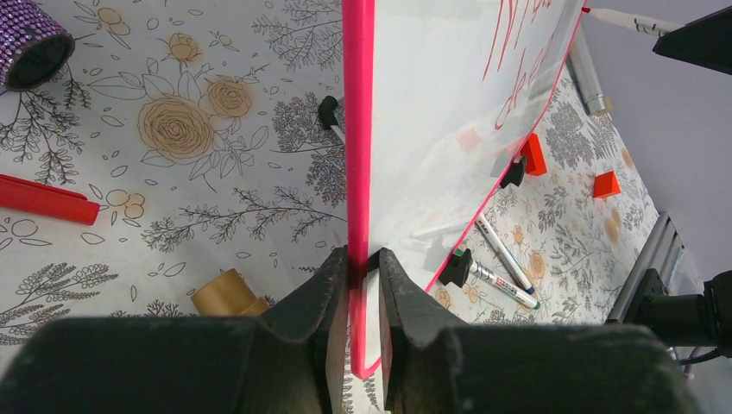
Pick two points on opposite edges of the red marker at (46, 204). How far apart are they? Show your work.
Physical span ≈ 1.3 cm
Endpoints: (44, 215), (51, 186)
Span in the image = √((51 - 44)² + (215 - 186)²) = 30 px
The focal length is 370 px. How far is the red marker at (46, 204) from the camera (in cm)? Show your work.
Depth = focal length × physical span / span in the image = 370 × 1.3 / 30 = 16.0 cm
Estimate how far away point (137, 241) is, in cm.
18.3
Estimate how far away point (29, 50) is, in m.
0.155
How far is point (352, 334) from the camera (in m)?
0.165
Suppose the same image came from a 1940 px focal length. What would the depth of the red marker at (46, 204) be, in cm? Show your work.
Depth = focal length × physical span / span in the image = 1940 × 1.3 / 30 = 84.1 cm
